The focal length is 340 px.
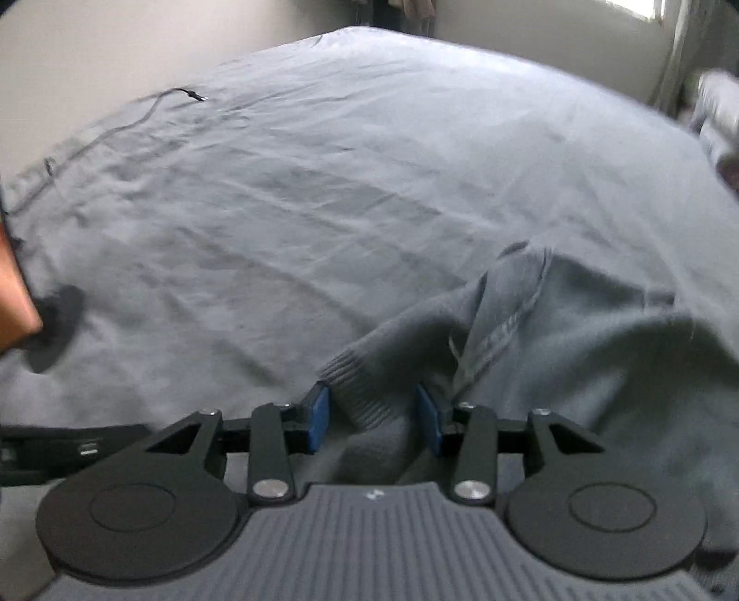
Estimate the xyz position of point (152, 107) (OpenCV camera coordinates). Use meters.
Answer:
(-0.428, -0.386, 0.476)

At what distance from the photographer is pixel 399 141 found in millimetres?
288

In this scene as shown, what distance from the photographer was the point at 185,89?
53.0cm

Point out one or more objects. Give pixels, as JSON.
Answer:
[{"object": "grey knit sweater", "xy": [578, 352]}, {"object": "thin cable", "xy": [153, 107]}]

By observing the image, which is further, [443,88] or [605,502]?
[443,88]

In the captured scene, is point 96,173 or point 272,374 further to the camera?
point 96,173

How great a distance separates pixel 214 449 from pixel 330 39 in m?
1.10

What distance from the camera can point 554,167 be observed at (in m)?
0.27

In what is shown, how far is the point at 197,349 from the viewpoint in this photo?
153 millimetres

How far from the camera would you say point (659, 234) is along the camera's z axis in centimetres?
21.2

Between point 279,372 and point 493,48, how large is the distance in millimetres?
2236

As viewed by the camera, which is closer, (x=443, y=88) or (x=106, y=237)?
(x=106, y=237)

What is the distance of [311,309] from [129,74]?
4.461ft

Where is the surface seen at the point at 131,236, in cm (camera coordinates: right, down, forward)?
(-18.8, -5.6, 21.5)

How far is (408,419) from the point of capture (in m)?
0.12

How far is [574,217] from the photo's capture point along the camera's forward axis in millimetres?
219

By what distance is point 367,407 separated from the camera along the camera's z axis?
4.83 inches

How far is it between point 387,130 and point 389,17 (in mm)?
1837
